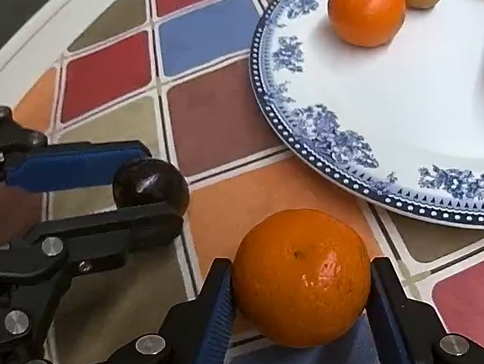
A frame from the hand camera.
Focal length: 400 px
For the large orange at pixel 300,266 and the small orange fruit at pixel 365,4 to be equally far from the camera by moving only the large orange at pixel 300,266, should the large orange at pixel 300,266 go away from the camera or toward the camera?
Away from the camera.
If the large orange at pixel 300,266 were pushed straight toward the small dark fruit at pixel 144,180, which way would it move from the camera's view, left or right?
Left.
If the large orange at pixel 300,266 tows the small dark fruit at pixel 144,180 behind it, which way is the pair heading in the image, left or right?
Right.
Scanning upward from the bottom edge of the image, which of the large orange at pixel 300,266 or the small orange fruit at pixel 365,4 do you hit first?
The large orange.
